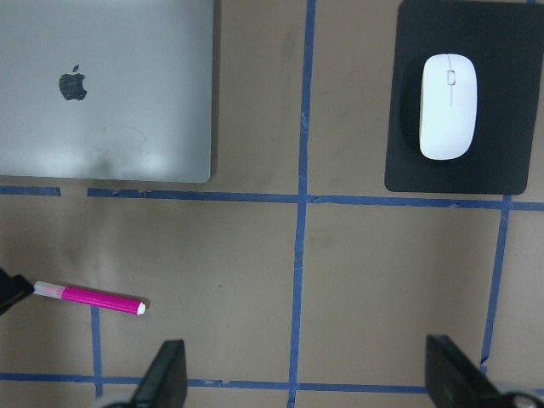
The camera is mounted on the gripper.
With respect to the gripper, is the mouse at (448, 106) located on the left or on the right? right
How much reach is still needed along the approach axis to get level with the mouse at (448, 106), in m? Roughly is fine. roughly 0.27 meters
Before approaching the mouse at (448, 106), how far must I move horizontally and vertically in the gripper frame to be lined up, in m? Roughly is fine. right 0.17 meters / up 0.13 meters
